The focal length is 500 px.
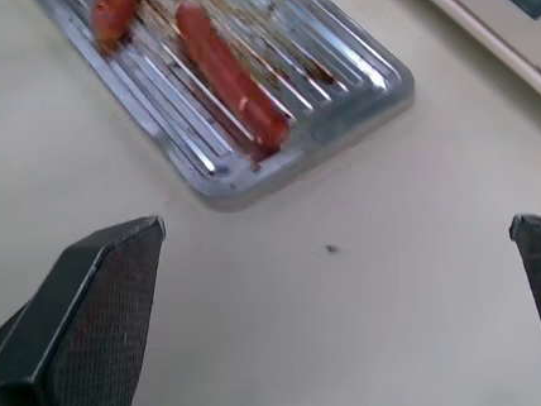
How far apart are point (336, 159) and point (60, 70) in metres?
0.135

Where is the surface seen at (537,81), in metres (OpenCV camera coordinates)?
(0.129, -0.059, 0.241)

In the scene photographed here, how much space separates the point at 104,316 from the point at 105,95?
0.576ft

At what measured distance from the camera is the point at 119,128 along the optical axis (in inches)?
8.54

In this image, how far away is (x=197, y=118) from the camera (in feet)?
0.751

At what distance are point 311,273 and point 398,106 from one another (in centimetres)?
10.8

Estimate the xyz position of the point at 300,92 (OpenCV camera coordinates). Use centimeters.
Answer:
(1.5, -5.4, 24.5)

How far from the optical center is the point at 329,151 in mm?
235

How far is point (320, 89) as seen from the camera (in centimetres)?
24.9

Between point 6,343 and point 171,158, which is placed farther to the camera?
point 171,158

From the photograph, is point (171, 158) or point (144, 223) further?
point (171, 158)

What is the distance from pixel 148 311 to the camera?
0.091m

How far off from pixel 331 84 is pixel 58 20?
0.140 metres

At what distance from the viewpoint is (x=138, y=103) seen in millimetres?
227

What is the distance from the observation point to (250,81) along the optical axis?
0.236 meters

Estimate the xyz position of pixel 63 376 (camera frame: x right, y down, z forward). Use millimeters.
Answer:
(-25, 21, 60)

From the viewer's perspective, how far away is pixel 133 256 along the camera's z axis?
85 millimetres

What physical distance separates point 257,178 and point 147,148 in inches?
1.94

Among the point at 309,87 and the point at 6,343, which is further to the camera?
the point at 309,87

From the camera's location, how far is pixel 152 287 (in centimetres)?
9.4

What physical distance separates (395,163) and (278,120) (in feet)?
0.201

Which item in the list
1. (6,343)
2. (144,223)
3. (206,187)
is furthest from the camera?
(206,187)

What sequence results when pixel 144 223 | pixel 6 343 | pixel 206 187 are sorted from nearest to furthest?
pixel 6 343 < pixel 144 223 < pixel 206 187
